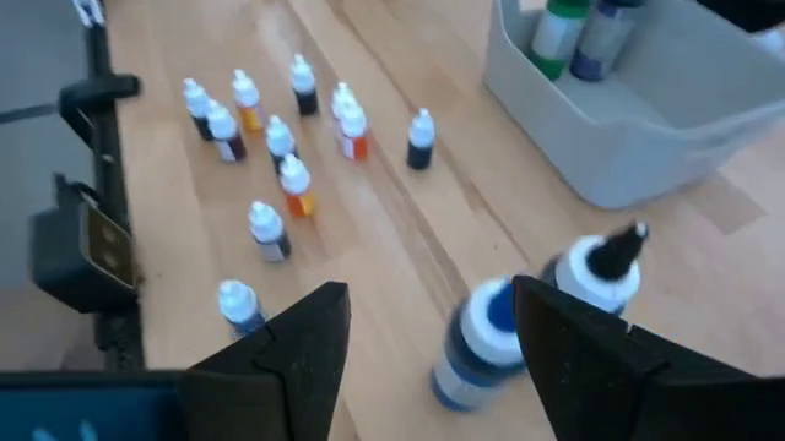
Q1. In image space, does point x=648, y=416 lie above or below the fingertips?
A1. below

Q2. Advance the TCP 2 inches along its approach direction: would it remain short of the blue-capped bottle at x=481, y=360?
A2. no

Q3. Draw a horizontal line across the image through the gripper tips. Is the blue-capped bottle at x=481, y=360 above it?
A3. no

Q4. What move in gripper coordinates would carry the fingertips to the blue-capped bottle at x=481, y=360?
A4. 0.8 inches right; 1.6 inches down; 0.8 inches forward

